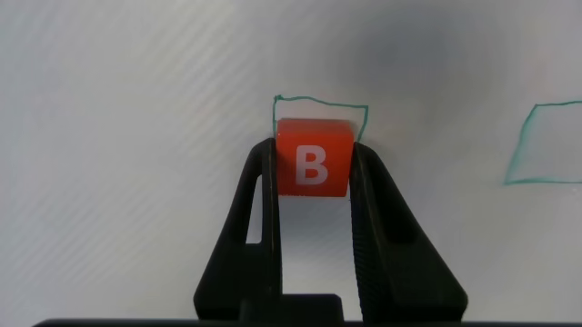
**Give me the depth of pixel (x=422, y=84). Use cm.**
Pixel (x=422, y=84) sits about 12.0 centimetres away.

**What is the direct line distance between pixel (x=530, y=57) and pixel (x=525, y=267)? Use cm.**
Around 12.1 centimetres, point to point.

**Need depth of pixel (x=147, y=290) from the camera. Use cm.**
That's 17.9 centimetres.

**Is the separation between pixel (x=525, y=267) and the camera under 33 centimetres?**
Yes

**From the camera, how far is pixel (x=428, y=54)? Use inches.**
Somewhere near 4.5 inches.

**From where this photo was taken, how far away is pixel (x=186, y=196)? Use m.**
The camera is 0.147 metres from pixel (x=186, y=196).

